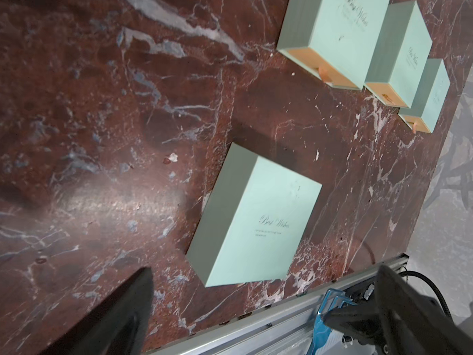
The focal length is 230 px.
How much does the wrist need to advance for the fingertips to be even with the mint-green box at pixel column 420, row 116?
28.4 cm
How much does the wrist need to advance for the fingertips to be even with the mint box at pixel column 404, row 42?
22.0 cm
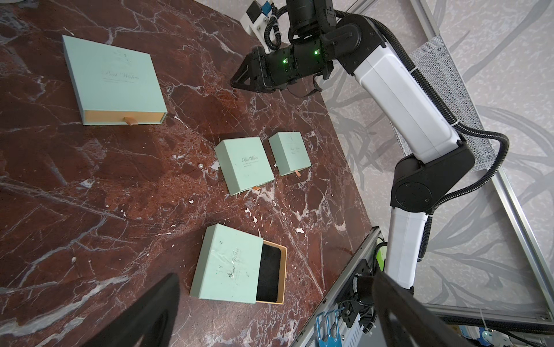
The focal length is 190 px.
How much does the wrist need to advance for the fingertips to be even with the box at pixel column 241, row 153?
27.7 cm
